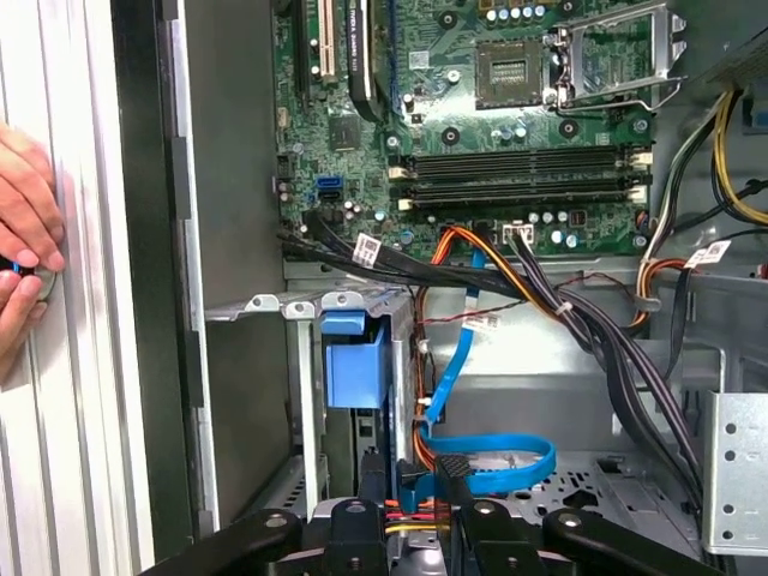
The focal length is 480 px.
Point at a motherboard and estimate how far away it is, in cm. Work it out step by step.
Pixel: (433, 114)
Edges: (277, 130), (652, 130)
Apparent size = 652 - 277 = 375 px
True size ~ 24.6 cm
Depth = focal length * true size / apparent size = 480 * 24.6 / 375 = 31.5 cm
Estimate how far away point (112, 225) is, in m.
0.382
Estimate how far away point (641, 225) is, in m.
0.292
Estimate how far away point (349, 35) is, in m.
0.253
